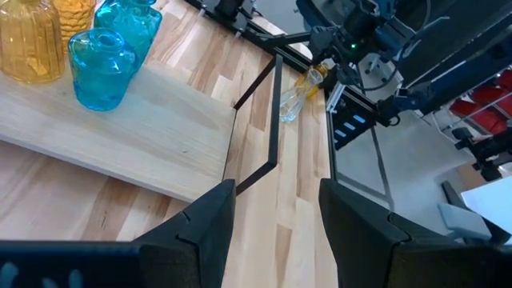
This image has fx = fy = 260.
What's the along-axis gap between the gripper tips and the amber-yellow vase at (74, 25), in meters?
About 0.250 m along the axis.
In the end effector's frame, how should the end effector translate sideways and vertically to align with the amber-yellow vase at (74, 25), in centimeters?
It's 23.7 cm left and 8.8 cm up.
